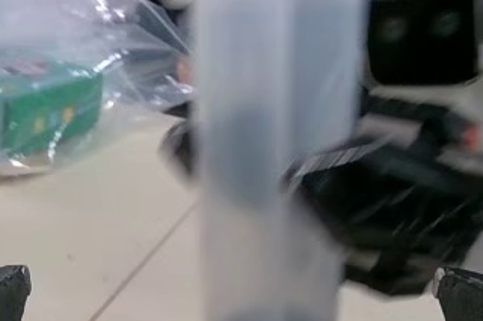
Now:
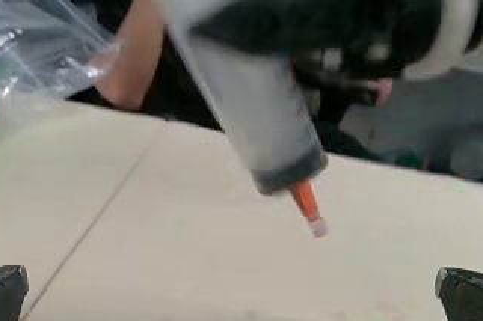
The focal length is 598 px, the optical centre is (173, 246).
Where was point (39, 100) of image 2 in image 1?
[139, 112]
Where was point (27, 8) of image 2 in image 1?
[135, 30]
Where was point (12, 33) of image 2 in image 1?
[119, 54]
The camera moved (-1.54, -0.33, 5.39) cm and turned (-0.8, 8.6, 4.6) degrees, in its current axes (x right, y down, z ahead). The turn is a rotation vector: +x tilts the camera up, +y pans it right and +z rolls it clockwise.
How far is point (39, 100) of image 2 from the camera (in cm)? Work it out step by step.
Same point in image 1: (139, 112)
Lens distortion: small
Corrected for the turn = (139, 112) rotated by (0.8, -8.6, -4.6) degrees = (36, 107)
Disparity in y = 107 − 100 = 7 px, too small to triangulate
Estimated depth ≈ 65.6 cm
